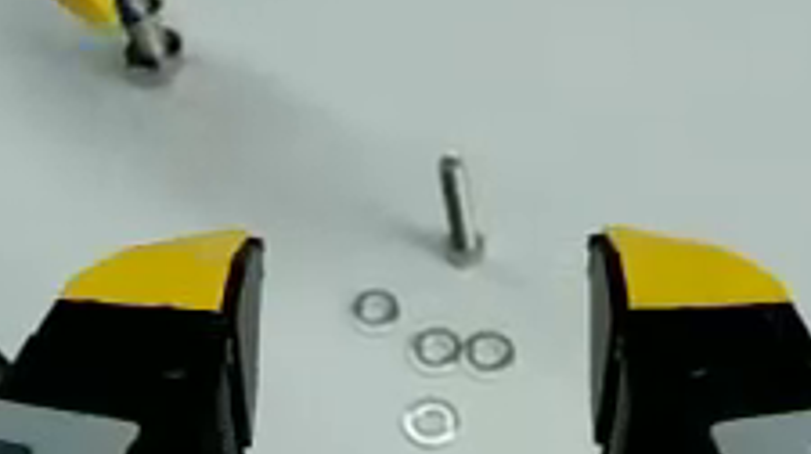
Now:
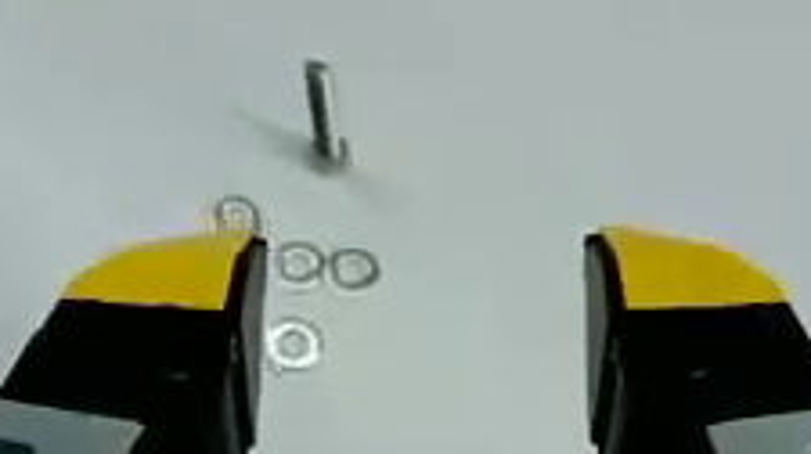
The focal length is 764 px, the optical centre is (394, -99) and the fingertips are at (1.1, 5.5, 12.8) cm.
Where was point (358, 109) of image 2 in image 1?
[490, 201]
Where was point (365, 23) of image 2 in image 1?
[491, 113]
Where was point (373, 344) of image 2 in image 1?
[506, 421]
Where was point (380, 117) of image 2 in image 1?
[512, 205]
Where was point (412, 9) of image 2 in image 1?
[538, 105]
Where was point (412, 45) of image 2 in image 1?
[535, 129]
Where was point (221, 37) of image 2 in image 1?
[358, 142]
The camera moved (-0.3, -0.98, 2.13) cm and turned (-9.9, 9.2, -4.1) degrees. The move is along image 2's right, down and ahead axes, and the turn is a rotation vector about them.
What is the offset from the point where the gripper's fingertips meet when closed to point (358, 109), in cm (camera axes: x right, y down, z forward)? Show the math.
In image 1: (490, 201)
Lens distortion: too large to triangulate
Depth ≈ 31.0 cm
Right of the camera ≈ -1.5 cm
Down from the camera ≈ 8.7 cm
Offset = (right, down, depth) − fingertips = (-1.5, 8.7, 31.0) − (1.1, 5.5, 12.8) = (-2.6, 3.2, 18.2) cm
Between the fingers? no
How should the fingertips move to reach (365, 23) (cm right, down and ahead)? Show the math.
In image 1: (491, 113)
Lens distortion: too large to triangulate
Depth ≈ 34.5 cm
Right of the camera = (x − centre x) × depth / focal length = (365 − 394) × 34.5 / 764 = -1.3 cm
Down from the camera = (y − centre y) × depth / focal length = (23 − (-99)) × 34.5 / 764 = 5.5 cm
Offset = (right, down, depth) − fingertips = (-1.3, 5.5, 34.5) − (1.1, 5.5, 12.8) = (-2.4, 0.0, 21.7) cm
Between the fingers? no
